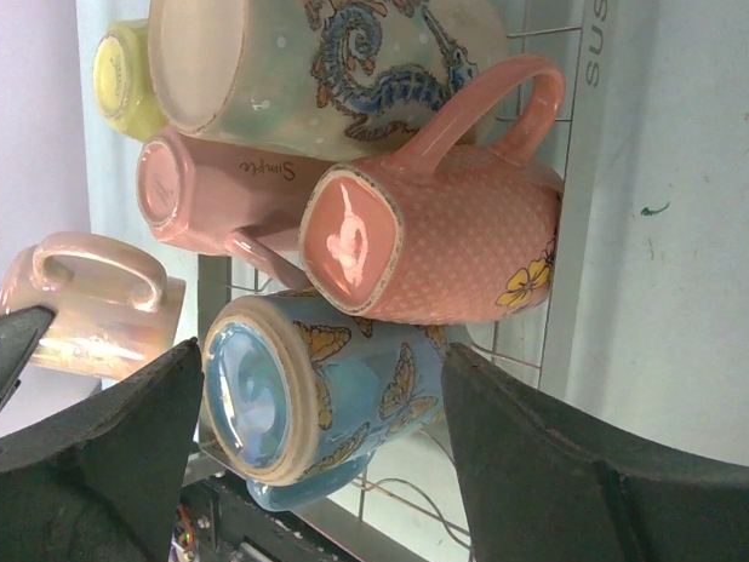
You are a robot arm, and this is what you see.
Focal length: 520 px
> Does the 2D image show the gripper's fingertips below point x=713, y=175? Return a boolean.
True
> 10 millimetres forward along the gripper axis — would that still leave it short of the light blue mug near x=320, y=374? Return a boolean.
True
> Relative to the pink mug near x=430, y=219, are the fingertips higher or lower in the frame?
Lower
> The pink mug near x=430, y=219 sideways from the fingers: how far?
3.6 centimetres to the right
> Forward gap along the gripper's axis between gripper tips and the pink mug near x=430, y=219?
Approx. 4.6 centimetres
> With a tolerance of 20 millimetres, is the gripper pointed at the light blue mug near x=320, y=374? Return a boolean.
False
